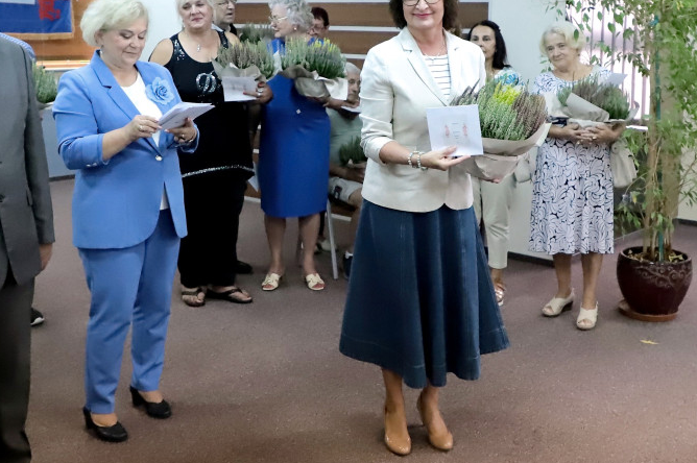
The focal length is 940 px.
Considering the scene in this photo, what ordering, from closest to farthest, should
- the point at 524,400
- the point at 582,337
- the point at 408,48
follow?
the point at 408,48 → the point at 524,400 → the point at 582,337

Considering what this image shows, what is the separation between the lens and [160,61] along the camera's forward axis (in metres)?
4.80

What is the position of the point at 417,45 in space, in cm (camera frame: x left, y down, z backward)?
(-23, -63, -319)

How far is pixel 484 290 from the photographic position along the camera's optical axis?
334 centimetres

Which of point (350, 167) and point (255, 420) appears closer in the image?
point (255, 420)

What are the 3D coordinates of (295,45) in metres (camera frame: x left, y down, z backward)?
(0.29, -1.02, -5.14)

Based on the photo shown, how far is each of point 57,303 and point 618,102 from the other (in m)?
3.17

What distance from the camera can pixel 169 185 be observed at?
3.37 meters

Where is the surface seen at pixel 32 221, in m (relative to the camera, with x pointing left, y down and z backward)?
(0.90, -0.03, -2.63)

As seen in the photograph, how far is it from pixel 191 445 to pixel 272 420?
0.38 metres

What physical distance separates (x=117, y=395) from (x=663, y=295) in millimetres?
2838

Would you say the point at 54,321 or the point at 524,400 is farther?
the point at 54,321

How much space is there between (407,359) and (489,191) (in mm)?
2406

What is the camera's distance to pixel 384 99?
317 cm

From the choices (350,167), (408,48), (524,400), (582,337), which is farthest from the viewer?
(350,167)

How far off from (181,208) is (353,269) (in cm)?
68

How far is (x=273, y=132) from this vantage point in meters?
5.42

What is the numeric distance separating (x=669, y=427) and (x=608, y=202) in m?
1.53

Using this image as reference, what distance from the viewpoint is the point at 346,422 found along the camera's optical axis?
368 cm

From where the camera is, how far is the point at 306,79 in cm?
520

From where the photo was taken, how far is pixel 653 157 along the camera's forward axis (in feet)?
16.1

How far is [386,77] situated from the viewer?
3.14 meters

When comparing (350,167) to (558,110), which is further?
(350,167)
